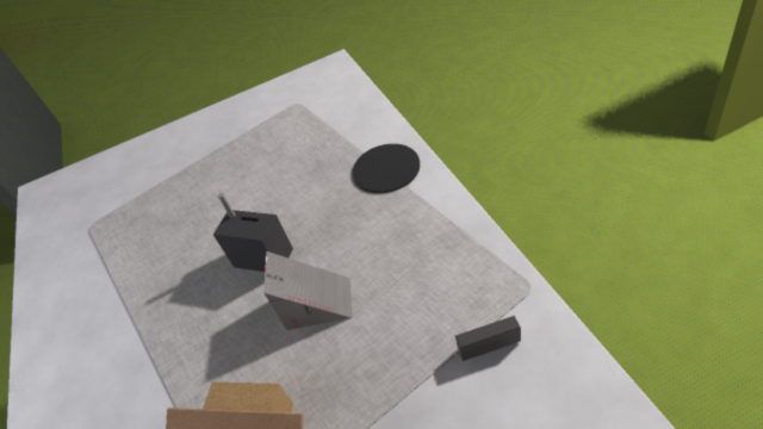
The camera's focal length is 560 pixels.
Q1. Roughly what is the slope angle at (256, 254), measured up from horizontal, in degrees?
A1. approx. 90°

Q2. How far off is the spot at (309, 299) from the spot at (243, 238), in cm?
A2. approx. 11.2 cm

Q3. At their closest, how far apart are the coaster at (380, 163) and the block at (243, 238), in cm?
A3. approx. 12.6 cm

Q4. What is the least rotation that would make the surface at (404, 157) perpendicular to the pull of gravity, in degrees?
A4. approx. 0°

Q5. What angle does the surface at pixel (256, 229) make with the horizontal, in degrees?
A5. approx. 0°

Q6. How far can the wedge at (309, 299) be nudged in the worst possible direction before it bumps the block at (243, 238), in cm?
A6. approx. 2.7 cm

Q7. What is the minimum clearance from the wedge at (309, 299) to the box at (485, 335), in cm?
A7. approx. 12.4 cm

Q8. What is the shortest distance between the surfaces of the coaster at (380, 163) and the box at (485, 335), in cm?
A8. approx. 24.9 cm

